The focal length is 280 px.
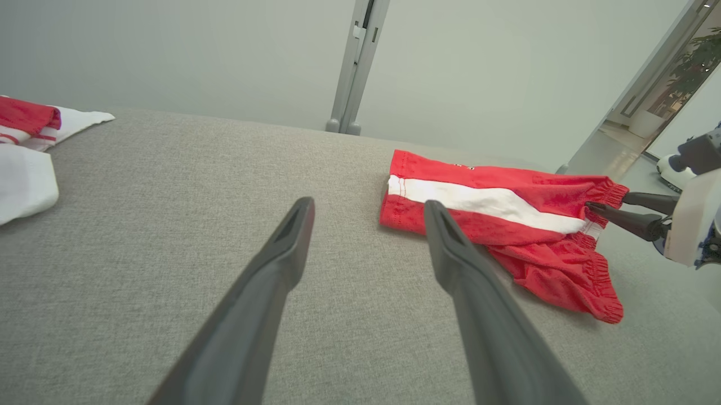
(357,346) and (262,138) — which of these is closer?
(357,346)

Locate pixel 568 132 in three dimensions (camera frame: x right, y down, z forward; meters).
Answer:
(0.808, -0.239, 1.048)

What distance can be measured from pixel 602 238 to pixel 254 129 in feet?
1.807

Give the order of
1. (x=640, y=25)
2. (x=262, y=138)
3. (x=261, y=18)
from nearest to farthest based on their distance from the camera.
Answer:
(x=262, y=138) → (x=261, y=18) → (x=640, y=25)

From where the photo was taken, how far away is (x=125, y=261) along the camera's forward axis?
184 mm

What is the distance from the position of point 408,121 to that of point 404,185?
652 mm

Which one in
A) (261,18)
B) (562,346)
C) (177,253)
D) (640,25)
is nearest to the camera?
(177,253)

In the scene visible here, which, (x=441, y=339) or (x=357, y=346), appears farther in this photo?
(x=441, y=339)

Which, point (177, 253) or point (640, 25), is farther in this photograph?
point (640, 25)

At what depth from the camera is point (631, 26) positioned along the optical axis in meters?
0.826

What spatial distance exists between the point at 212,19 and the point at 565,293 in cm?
78.2

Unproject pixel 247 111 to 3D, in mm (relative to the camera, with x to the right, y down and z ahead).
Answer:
(-303, -223, 736)

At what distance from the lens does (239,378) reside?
0.054 m

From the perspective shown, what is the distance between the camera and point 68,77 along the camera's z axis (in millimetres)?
575

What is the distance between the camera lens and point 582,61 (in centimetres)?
87.2

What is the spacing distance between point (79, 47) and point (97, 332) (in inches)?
28.23

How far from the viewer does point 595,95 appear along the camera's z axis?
964 millimetres

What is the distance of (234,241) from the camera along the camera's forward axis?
22.1cm

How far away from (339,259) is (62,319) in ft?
0.589

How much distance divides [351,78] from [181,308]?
2.340ft

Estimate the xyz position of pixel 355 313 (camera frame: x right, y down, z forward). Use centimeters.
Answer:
(-0.4, 8.9, 20.4)

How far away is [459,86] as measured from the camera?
2.768ft

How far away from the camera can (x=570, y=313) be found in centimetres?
27.0
